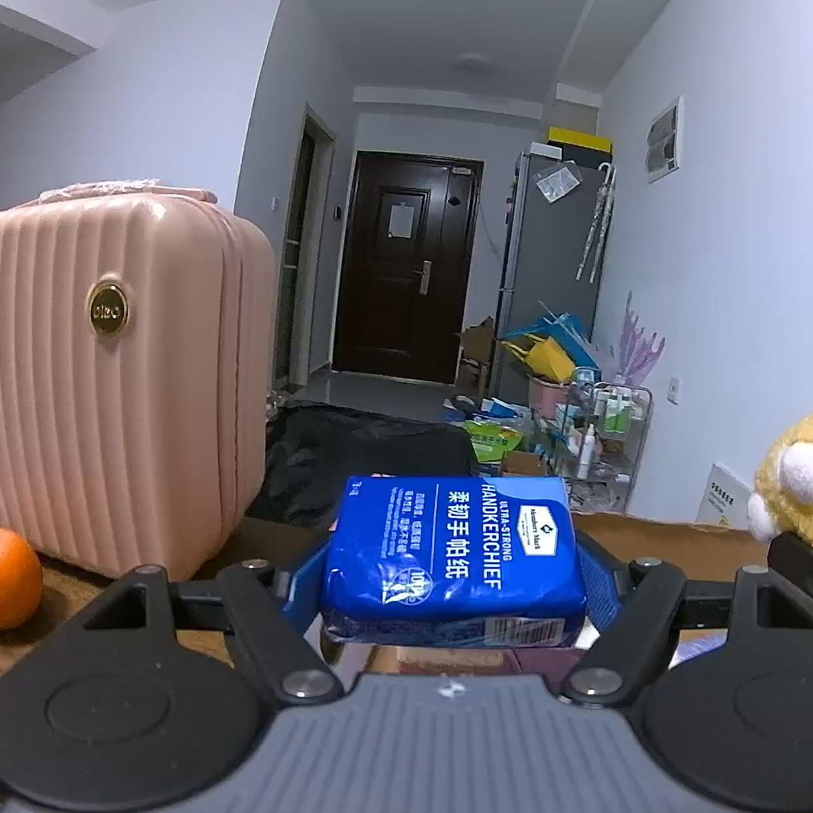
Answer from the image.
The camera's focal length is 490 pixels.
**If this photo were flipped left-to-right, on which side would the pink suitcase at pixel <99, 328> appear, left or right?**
Right

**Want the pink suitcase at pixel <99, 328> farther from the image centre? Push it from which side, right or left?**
Right

